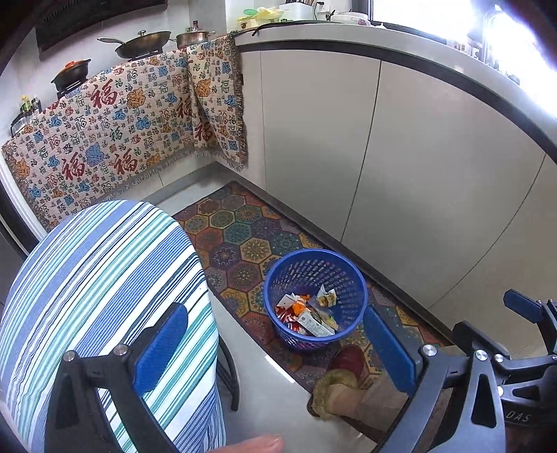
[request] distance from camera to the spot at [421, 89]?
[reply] About 11.0 in.
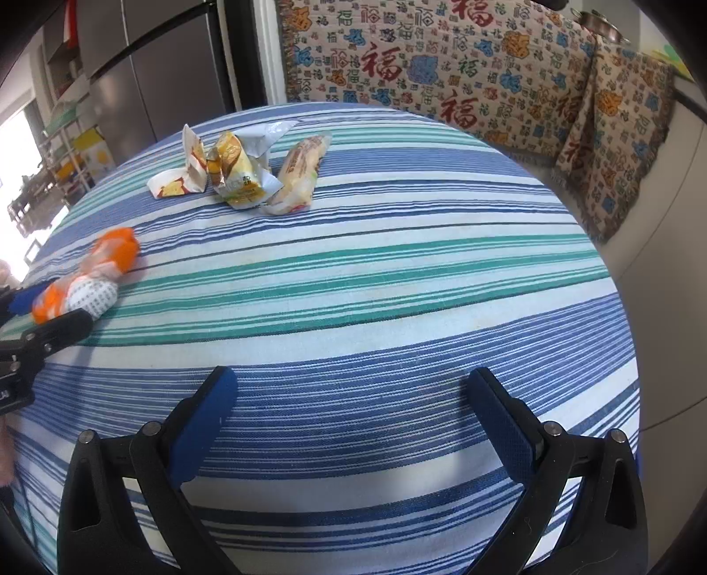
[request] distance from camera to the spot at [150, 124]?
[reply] About 29.1 in.
